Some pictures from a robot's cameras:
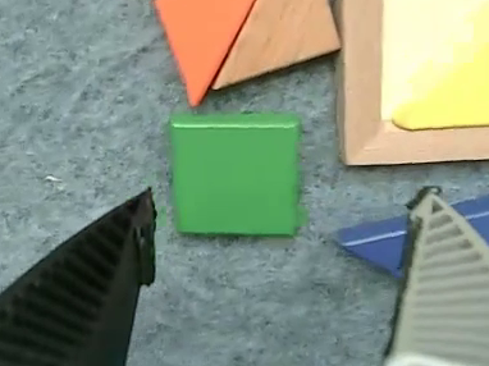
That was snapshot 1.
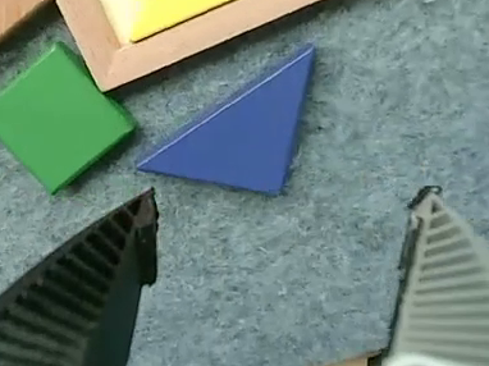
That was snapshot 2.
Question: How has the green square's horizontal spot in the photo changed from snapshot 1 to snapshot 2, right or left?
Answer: left

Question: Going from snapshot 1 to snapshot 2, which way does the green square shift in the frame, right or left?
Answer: left

